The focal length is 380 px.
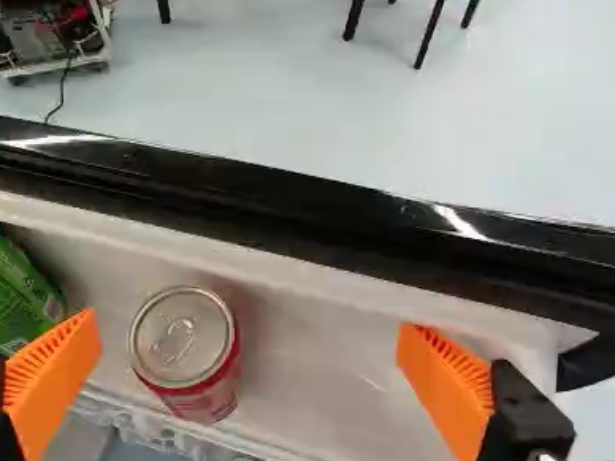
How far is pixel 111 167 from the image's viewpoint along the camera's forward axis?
0.159 metres

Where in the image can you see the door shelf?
(324, 347)

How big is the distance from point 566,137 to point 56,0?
188.1 centimetres

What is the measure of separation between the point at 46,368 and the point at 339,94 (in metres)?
1.547

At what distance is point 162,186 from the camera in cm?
15.8

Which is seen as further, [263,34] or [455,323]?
[263,34]

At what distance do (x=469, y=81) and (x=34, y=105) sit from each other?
173.4 cm

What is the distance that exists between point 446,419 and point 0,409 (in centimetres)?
15.1

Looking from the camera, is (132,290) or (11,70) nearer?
(132,290)

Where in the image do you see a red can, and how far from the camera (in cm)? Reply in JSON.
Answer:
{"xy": [192, 357], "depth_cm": 19.2}

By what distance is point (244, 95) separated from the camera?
148.6cm

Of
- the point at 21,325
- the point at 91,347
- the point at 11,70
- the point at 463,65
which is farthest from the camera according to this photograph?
the point at 463,65

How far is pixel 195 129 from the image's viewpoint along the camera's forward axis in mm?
1355

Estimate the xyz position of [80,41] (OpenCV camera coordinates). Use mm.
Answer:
(-867, -723, 1349)

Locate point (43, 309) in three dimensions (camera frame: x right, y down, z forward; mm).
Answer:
(-194, 58, 252)

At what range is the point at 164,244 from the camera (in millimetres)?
176

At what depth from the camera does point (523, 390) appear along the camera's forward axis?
131 millimetres

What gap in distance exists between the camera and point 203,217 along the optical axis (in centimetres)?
16.7

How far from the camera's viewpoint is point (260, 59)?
1633mm
